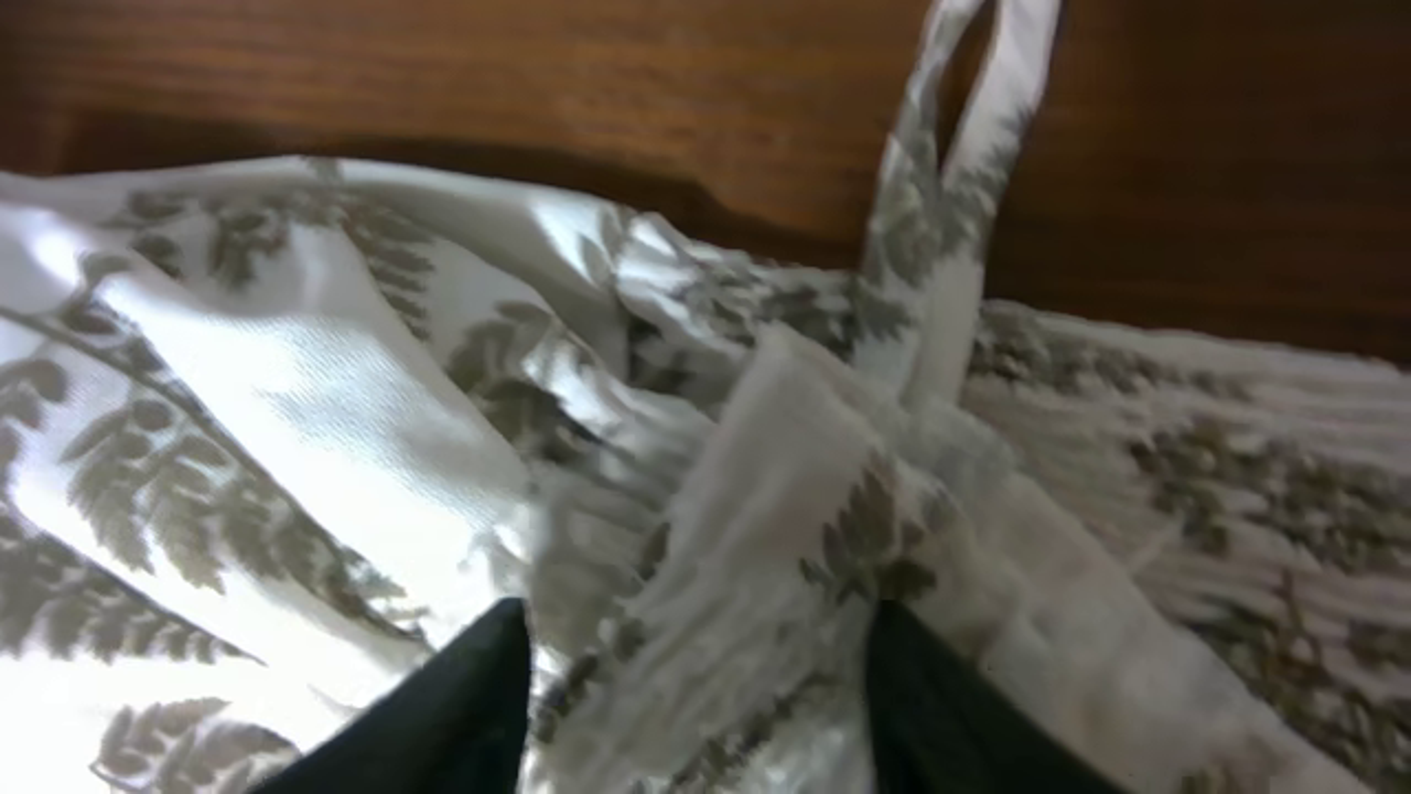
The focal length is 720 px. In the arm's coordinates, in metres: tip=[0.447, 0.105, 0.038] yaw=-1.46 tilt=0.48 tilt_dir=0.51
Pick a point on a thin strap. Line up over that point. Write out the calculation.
Thin strap: at (971, 133)
Going straight down, the gripper lands at: (699, 654)
Gap right in the picture ≈ 0.041 m
Gap up in the picture ≈ 0.082 m
Picture right, in the arm's axes = (cos(yaw), sin(yaw)) = (cos(-1.46), sin(-1.46)) = (0.111, -0.994)
Picture up, in the arm's axes = (-sin(yaw), cos(yaw)) = (0.994, 0.111)
Move = gap right × picture right + gap up × picture up = 0.041 × (0.111, -0.994) + 0.082 × (0.994, 0.111) = (0.086, -0.032) m
New position = tip + move = (0.447, 0.105) + (0.086, -0.032) = (0.533, 0.073) m
Distance to move = √(0.086² + (-0.032)²) = 0.092 m
Lined up before the move (within 0.02 m)? 0.092 ≥ 0.02, so no
